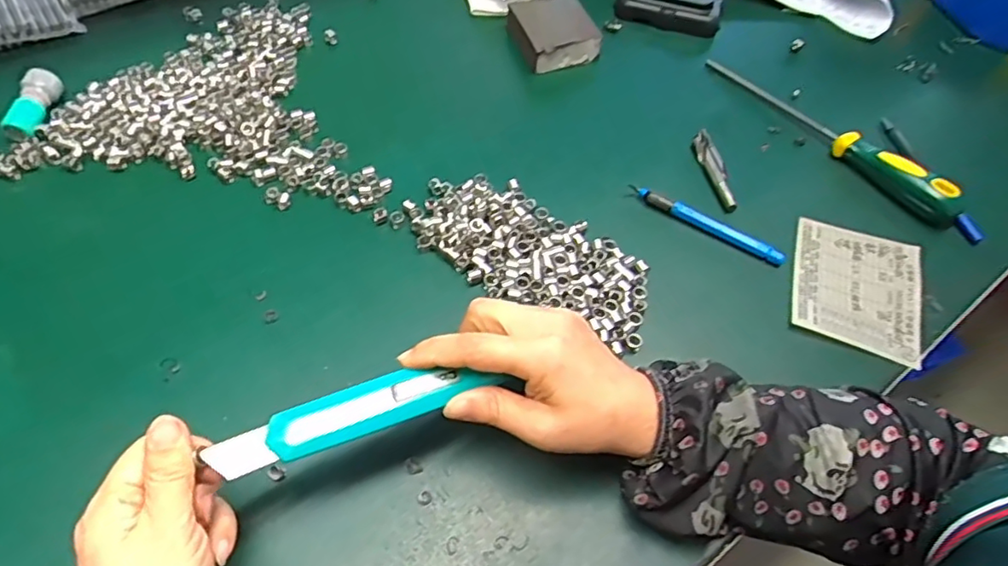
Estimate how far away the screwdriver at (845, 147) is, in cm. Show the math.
Edges: (705, 62), (959, 215)
Physical size across the line of sight ~ 25.3 cm
Size in pixels = sqrt((959 - 705)**2 + (215 - 62)**2) = 297 px
Focal length ~ 590 px
Distance = focal length * physical size / size in pixels = 590 * 25.3 / 297 = 50.3 cm
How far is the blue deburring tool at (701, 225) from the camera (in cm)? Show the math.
Edges: (631, 186), (786, 261)
Physical size across the line of sight ~ 13.0 cm
Size in pixels = sqrt((786 - 631)**2 + (261 - 186)**2) = 172 px
Distance = focal length * physical size / size in pixels = 590 * 13.0 / 172 = 44.6 cm
